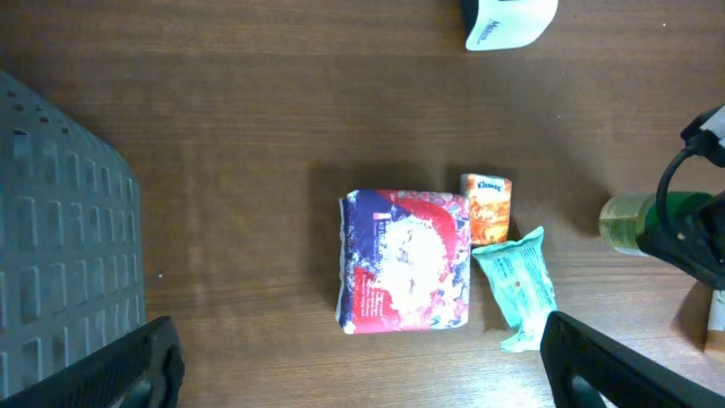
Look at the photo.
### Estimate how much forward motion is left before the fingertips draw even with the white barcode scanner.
36.6 cm.

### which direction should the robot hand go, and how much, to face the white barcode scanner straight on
15.2 cm right, 7.5 cm up.

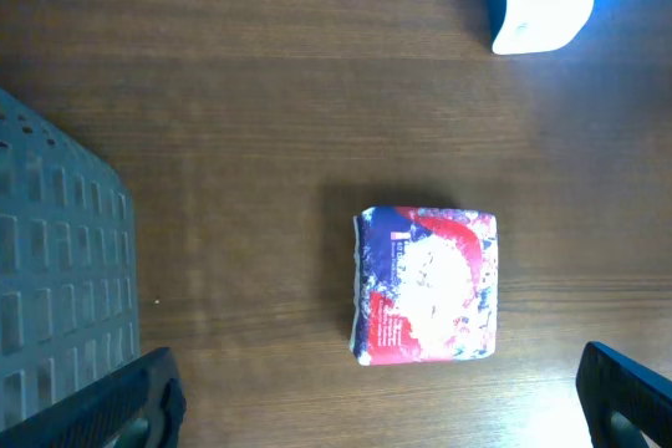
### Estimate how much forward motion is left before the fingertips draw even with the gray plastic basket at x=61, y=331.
10.8 cm.

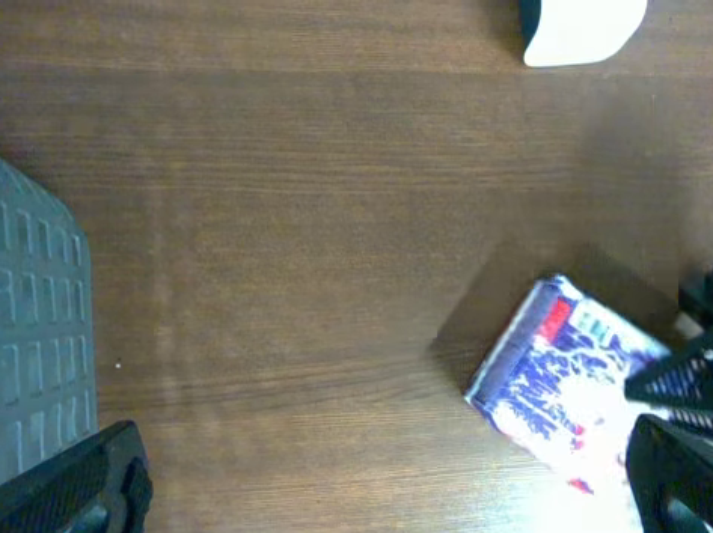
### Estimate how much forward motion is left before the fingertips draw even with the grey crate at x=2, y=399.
10.8 cm.

